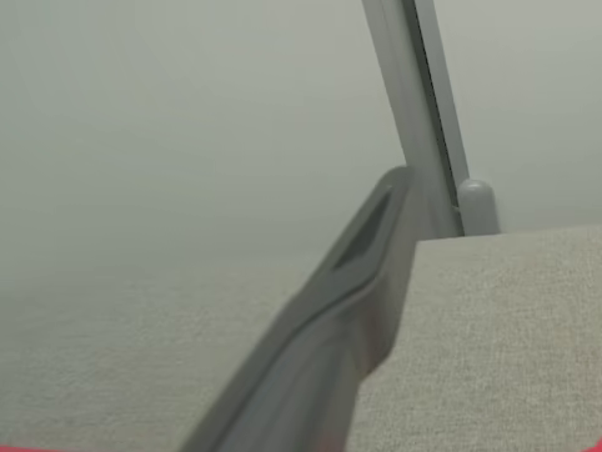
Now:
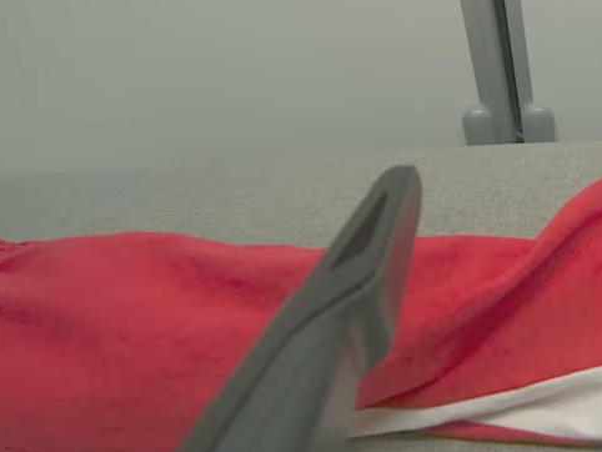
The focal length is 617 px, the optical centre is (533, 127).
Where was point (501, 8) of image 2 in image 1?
[428, 80]
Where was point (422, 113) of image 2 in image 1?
[350, 197]
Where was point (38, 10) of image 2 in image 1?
out of view
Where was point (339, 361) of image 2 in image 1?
on the gripper
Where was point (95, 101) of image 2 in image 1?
out of view
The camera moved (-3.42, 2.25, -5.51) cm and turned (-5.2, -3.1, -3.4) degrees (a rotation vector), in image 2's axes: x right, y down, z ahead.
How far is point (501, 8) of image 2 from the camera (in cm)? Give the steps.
Match in image 1: (428, 80)
Lens distortion: small
Corrected for the turn = (428, 80) rotated by (5.2, 3.1, 3.4) degrees = (466, 19)
Parallax in x = 466 - 501 = -35 px
Pixels from centre = 466 - 533 = -67 px
Depth = (focal length * move right - pixels from centre * move ahead) / parallax = (617 * (-3.42) - (-67) * (-5.51)) / (-35) = (-2110.14 - 369.17) / (-35) = -2479.31 / (-35) = 70.8 cm
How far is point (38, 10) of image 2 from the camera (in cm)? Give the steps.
Match in image 1: out of view, so can't triangulate
Depth by eye: about 75.5 cm
